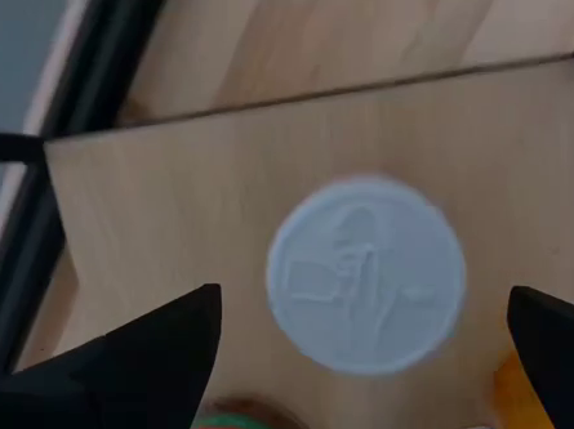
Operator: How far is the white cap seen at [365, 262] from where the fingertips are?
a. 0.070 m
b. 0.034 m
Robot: b.
